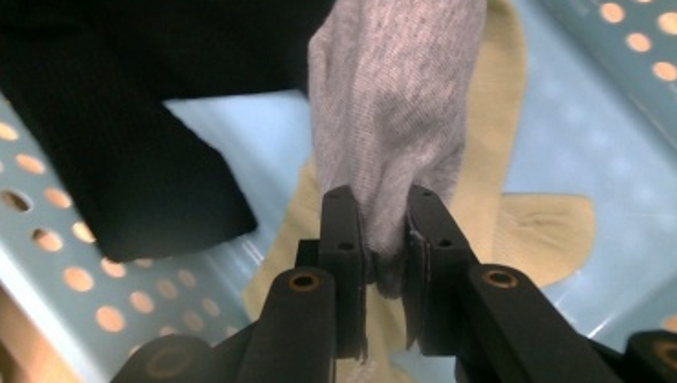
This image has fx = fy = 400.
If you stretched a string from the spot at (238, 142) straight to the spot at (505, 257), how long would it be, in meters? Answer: 0.124 m.
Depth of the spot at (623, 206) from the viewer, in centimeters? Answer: 17.0 cm.
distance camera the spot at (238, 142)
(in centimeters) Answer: 17.9 cm.
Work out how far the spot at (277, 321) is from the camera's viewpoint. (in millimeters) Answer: 61 mm.
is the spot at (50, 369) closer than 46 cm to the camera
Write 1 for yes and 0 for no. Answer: 1
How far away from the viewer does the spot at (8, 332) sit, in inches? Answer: 7.6 in.
